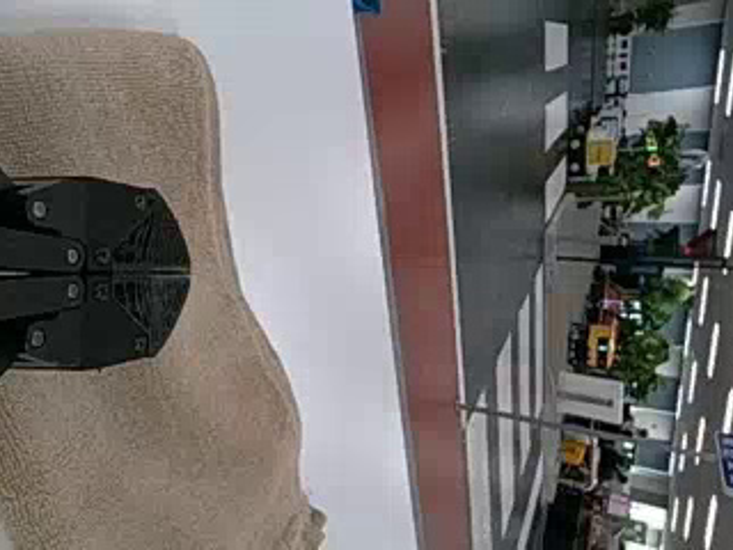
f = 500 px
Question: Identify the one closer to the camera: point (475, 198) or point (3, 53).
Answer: point (3, 53)

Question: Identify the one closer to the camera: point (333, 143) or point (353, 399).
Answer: point (333, 143)

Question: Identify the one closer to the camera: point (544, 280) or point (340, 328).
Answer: point (340, 328)

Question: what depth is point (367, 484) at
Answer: 52.8 centimeters

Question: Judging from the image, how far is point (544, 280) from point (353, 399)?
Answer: 655.9 centimeters

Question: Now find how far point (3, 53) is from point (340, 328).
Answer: 32.2 centimeters

